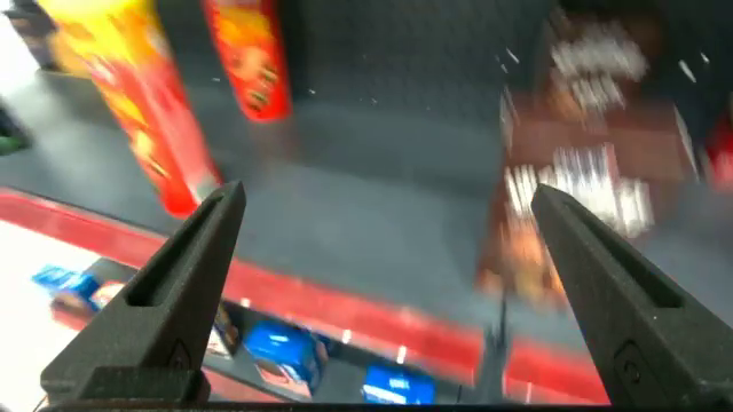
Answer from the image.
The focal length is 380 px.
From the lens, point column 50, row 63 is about 72.4 cm away.
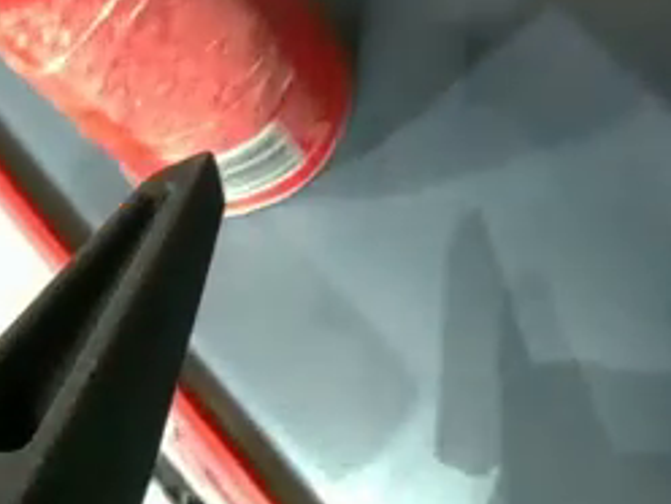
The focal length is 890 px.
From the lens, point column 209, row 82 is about 20.3 cm away.
